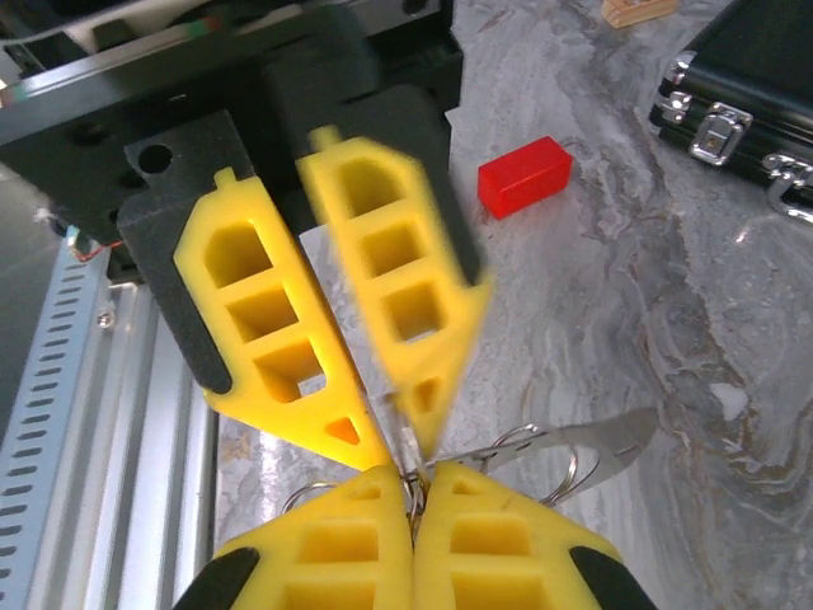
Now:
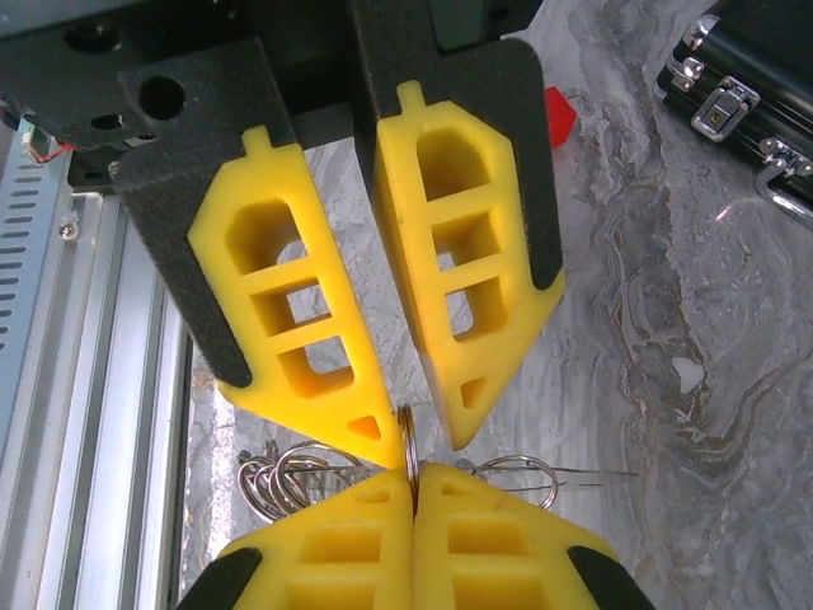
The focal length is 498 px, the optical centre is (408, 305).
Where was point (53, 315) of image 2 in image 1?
[91, 399]
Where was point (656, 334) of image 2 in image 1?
[688, 361]
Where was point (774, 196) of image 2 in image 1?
[790, 210]
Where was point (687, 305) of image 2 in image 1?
[717, 328]
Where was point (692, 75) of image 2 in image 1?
[682, 107]
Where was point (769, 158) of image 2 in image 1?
[774, 173]
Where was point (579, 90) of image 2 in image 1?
[575, 138]
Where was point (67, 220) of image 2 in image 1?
[105, 310]
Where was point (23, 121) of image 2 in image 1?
[69, 228]
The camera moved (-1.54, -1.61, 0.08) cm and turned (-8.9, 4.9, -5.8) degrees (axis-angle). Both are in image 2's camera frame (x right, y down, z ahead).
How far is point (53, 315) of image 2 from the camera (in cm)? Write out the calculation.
In image 1: (91, 399)
Lens distortion: small
With the camera's turn undone = (91, 399) rotated by (8.9, -4.9, 5.8) degrees = (28, 288)
Parallax in y = 288 - 315 = -27 px
Pixels from centre = 288 - 305 = -17 px
Depth = (focal length * move down - pixels from centre * move ahead) / parallax = (498 * (-1.61) - (-17) * 0.08) / (-27) = (-801.78 - (-1.36)) / (-27) = -800.42 / (-27) = 29.6 cm
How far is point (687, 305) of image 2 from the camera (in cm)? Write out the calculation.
In image 1: (717, 328)
Lens distortion: small
With the camera's turn undone = (717, 328) rotated by (8.9, -4.9, 5.8) degrees = (661, 279)
Parallax in x = 661 - 687 = -26 px
Pixels from centre = 661 - 408 = 253 px
Depth = (focal length * move right - pixels from centre * move ahead) / parallax = (498 * (-1.54) - 253 * 0.08) / (-26) = (-766.92 - 20.24) / (-26) = -787.16 / (-26) = 30.3 cm
